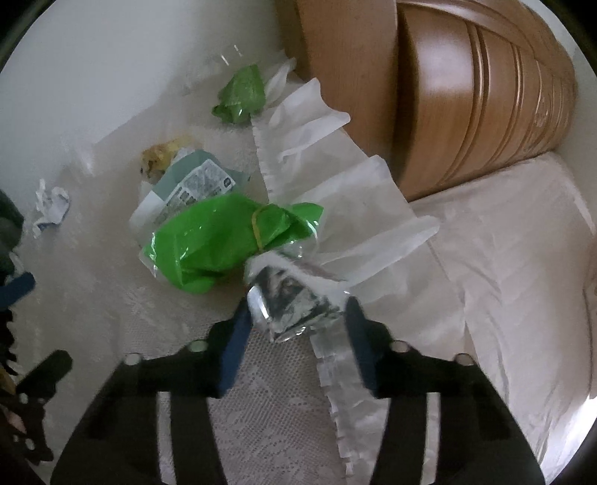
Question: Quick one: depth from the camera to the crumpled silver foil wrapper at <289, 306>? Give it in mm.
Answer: 110 mm or so.

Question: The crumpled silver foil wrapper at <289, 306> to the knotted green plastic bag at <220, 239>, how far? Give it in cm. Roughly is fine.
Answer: The distance is about 5 cm.

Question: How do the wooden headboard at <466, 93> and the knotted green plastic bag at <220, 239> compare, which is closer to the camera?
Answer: Pretty sure it's the knotted green plastic bag.

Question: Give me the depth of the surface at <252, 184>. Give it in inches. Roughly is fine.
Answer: Its depth is about 7 in.

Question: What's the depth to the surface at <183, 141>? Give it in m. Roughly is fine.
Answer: 0.16 m.

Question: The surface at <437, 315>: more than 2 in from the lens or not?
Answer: yes

